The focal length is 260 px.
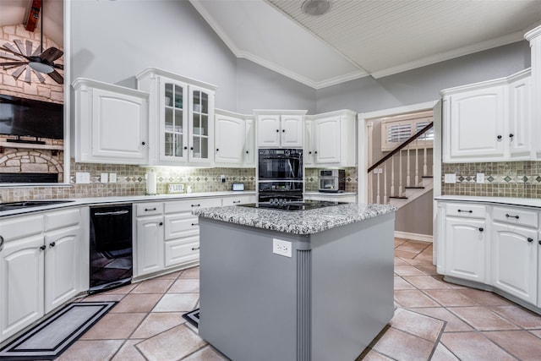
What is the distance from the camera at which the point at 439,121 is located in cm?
344

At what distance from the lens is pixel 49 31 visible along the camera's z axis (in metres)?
3.04

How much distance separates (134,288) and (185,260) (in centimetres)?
62

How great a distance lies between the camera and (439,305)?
2277mm

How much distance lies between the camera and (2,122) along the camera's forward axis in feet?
8.52

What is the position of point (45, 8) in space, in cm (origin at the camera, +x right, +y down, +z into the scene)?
(-261, -200, 304)

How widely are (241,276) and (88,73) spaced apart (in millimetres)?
2895

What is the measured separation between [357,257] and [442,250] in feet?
5.99

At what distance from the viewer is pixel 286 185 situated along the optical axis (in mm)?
4090

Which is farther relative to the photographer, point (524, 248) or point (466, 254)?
point (466, 254)

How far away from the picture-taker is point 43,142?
2.83m

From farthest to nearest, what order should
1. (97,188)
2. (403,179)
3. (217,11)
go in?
(403,179), (217,11), (97,188)

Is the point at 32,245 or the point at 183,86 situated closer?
the point at 32,245

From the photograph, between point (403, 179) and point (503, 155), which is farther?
point (403, 179)

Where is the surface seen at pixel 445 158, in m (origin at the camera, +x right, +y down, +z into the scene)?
(2.01, -0.25, 3.03)

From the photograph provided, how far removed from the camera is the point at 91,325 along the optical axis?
6.41 feet

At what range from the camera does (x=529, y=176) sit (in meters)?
2.83

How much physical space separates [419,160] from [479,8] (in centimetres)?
261

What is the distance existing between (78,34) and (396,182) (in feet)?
16.9

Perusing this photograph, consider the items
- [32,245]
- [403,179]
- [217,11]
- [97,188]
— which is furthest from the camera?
[403,179]

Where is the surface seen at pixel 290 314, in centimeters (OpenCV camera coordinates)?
(9, 63, 124)

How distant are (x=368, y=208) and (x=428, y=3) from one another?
2.08 meters

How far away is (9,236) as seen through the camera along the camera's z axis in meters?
1.72
